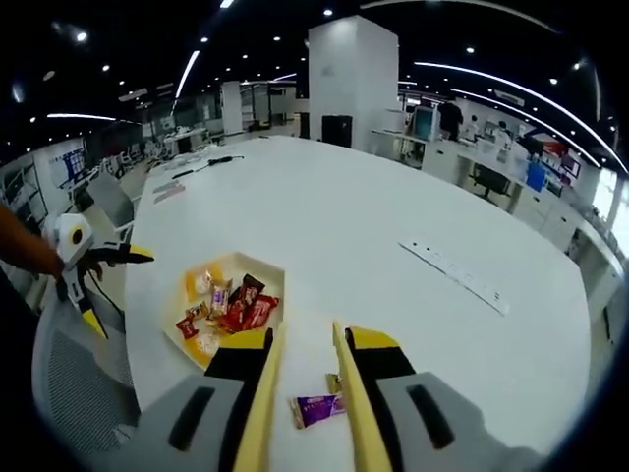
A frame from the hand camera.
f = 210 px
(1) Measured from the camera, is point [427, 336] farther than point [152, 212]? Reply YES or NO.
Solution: NO
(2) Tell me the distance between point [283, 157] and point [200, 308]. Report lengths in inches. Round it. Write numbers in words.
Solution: Thirty-six inches
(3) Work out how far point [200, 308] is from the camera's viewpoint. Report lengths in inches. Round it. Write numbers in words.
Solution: Eleven inches
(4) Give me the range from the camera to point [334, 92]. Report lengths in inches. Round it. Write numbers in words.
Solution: Ninety-seven inches
